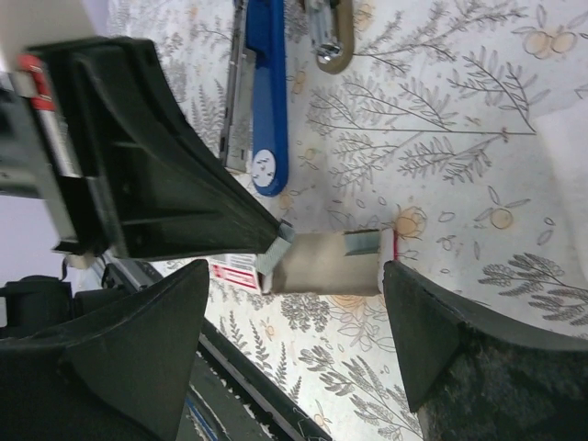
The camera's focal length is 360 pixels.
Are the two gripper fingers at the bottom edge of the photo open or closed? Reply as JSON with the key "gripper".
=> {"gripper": "open"}
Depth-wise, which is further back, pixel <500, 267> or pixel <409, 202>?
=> pixel <409, 202>
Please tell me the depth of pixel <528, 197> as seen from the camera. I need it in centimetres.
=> around 15.5 cm
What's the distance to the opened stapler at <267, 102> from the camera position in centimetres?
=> around 27.2 cm
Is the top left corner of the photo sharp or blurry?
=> Blurry
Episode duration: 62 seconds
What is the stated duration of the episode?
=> 62 seconds
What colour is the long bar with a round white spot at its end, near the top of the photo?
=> The long bar is blue.
